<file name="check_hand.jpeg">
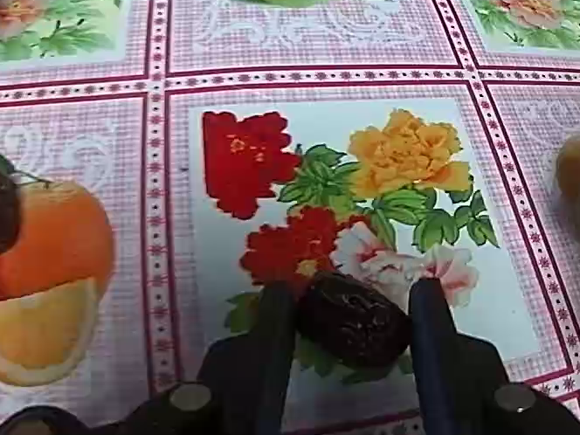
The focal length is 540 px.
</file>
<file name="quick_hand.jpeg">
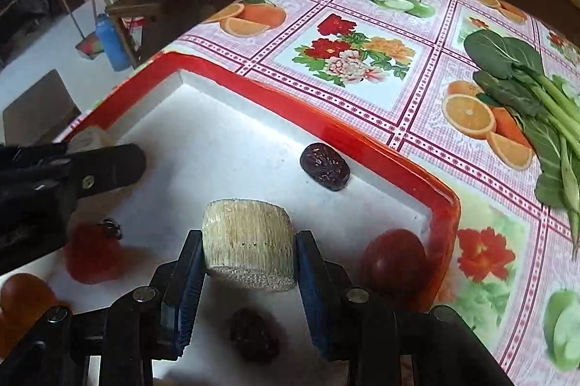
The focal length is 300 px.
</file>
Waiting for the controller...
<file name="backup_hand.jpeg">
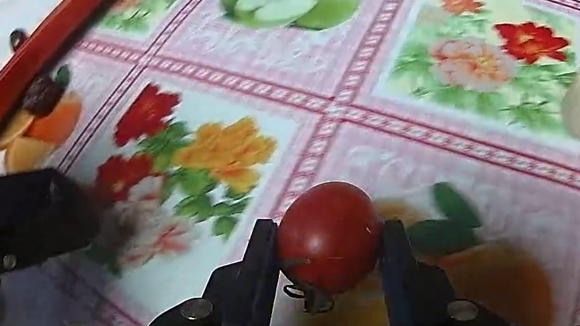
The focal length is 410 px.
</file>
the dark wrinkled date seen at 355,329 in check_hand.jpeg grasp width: 0.018 m
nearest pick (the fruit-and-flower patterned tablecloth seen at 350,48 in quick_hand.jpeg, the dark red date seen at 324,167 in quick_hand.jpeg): the dark red date
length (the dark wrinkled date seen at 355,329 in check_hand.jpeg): 0.026 m
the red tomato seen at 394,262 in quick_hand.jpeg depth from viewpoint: 0.101 m
